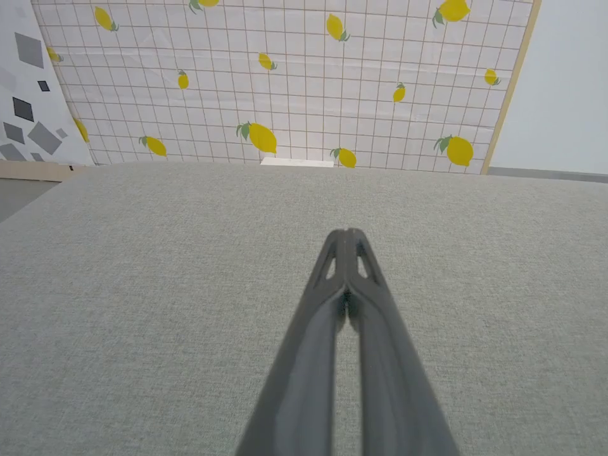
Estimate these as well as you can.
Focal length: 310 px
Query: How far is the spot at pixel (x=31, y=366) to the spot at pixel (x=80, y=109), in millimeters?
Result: 1000
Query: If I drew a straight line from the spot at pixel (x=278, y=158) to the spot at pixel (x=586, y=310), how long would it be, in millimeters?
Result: 856
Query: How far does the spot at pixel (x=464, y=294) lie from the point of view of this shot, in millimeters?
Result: 235
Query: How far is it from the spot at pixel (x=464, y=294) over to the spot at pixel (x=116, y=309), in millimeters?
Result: 263
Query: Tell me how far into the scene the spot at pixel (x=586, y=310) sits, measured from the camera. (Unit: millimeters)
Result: 216
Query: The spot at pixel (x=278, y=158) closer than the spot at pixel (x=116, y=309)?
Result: No.
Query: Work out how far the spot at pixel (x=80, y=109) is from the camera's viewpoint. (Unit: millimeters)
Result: 956
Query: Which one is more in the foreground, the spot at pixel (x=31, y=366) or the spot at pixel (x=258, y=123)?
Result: spot at pixel (x=31, y=366)
